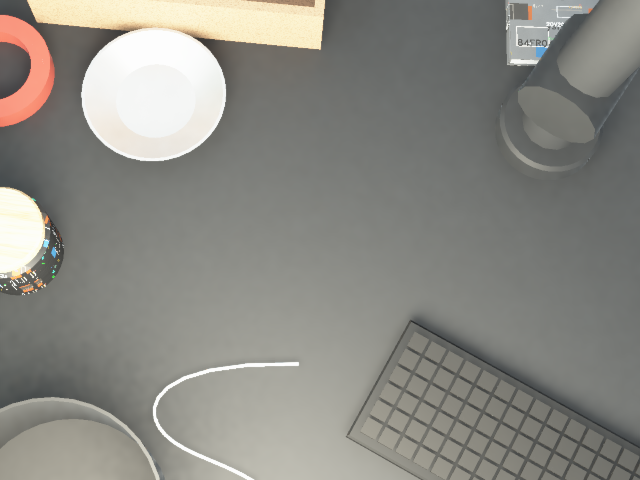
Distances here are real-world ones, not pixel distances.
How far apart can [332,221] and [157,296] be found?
0.19 meters

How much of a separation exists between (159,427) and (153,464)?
0.394 ft

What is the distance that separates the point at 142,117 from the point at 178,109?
0.124ft

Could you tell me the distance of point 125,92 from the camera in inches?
46.27

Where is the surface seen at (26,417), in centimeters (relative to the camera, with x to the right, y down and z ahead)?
(-26.7, 16.1, 103.2)

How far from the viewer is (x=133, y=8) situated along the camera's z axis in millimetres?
1147

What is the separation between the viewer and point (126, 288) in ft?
3.69

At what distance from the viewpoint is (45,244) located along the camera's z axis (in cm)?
105.1

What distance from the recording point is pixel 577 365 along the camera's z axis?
112.2 cm

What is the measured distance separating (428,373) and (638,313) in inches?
8.87

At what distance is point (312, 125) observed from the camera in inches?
46.38

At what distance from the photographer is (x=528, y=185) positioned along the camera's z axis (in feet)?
3.84

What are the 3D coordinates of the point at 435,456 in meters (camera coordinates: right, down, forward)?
(0.110, 0.206, 1.079)

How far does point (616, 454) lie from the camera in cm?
108.3

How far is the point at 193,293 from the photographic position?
1.13m

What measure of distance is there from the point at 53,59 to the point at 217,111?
186mm

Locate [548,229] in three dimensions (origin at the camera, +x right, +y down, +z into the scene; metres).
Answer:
(0.233, -0.011, 1.158)

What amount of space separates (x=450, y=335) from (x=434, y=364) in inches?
1.61
